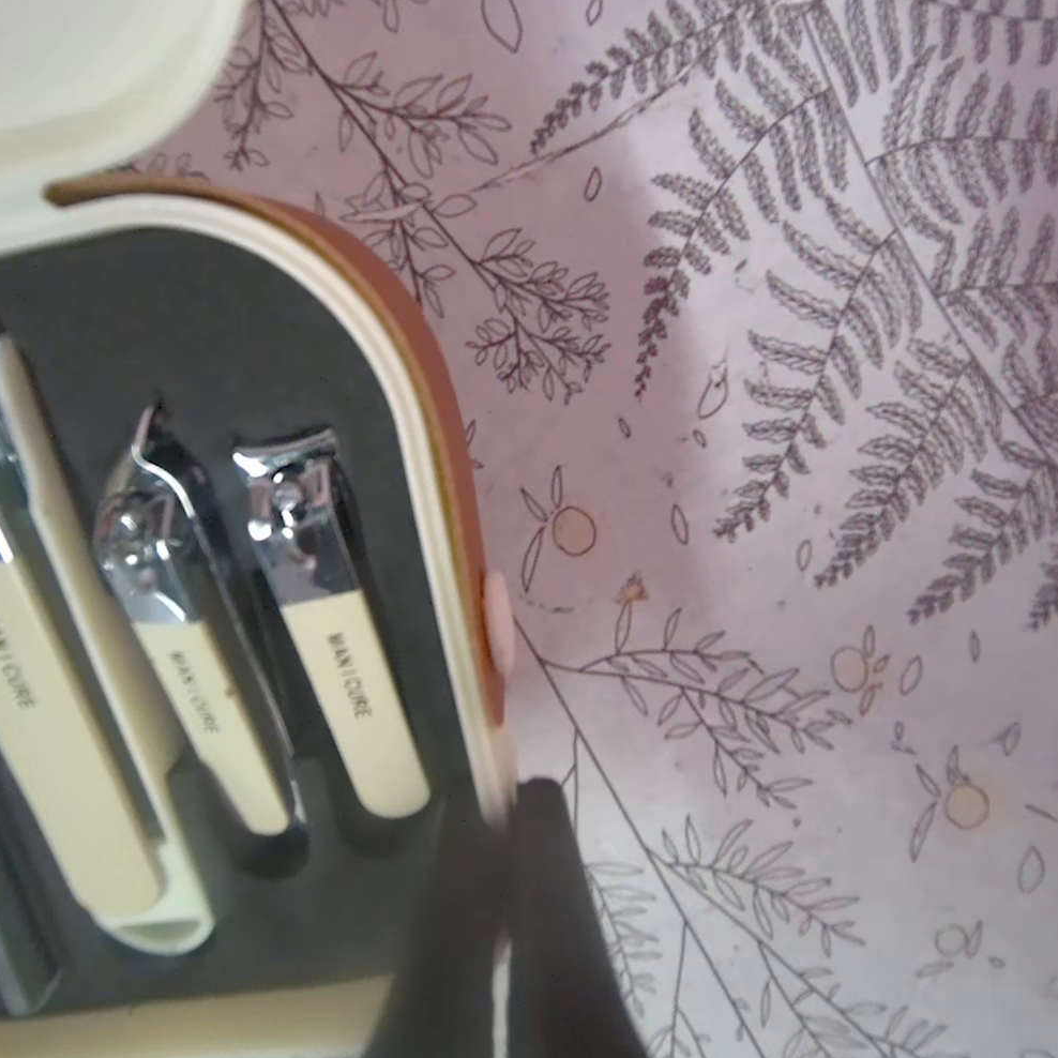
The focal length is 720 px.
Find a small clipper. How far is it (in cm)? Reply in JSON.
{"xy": [290, 472], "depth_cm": 8.2}
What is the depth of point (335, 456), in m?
0.08
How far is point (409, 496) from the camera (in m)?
0.08
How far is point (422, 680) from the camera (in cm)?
9.0
